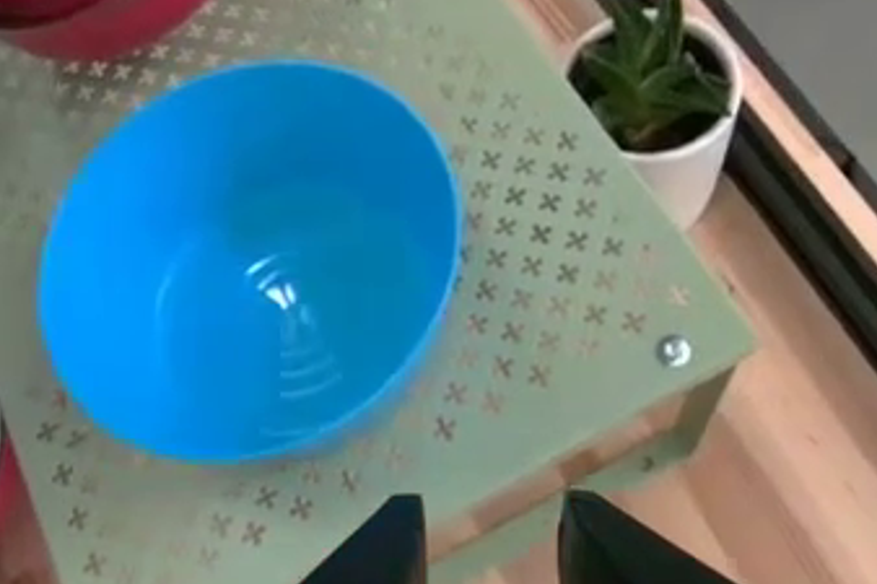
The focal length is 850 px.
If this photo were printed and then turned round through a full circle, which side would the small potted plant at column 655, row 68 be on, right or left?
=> right
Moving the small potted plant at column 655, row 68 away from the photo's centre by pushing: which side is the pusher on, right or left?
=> left
